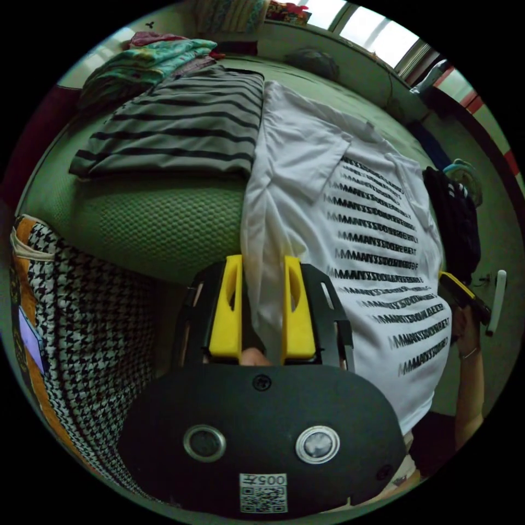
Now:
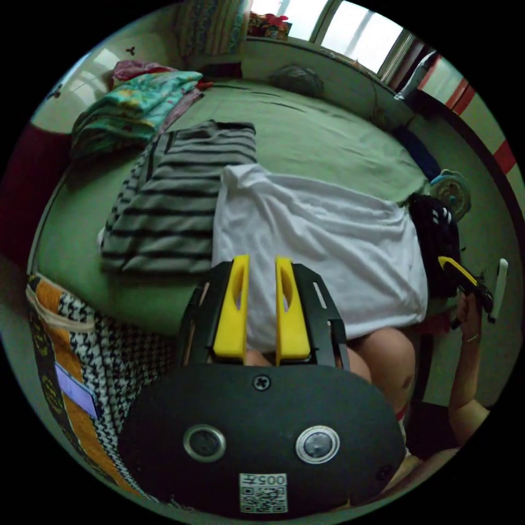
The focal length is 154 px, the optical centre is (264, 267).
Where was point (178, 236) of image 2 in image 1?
[159, 135]
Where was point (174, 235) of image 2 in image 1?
[155, 135]
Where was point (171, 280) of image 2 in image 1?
[138, 183]
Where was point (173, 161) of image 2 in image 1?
[173, 85]
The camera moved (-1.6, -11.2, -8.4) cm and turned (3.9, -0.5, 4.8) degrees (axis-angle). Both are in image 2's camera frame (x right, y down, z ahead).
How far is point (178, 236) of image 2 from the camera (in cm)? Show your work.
In image 1: (159, 135)
Lens distortion: too large to triangulate
Depth by eye: about 23.2 cm
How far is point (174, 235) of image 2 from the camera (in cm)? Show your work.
In image 1: (155, 135)
Lens distortion: too large to triangulate
Depth by eye: about 23.1 cm
